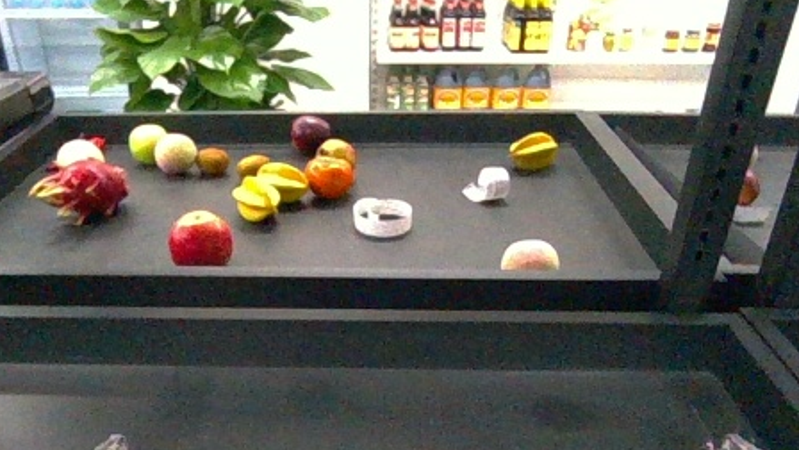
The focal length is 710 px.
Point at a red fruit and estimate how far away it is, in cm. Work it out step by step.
Position in the image: (86, 188)
Opposite edges: (46, 202), (125, 180)
Span in the image = sqrt((125 - 46)**2 + (202 - 180)**2) = 82 px
Actual span ~ 13.1 cm
Distance = focal length * actual span / span in the image = 710 * 13.1 / 82 = 113.4 cm
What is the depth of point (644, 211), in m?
1.099
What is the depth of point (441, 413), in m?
0.778
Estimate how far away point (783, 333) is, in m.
0.816
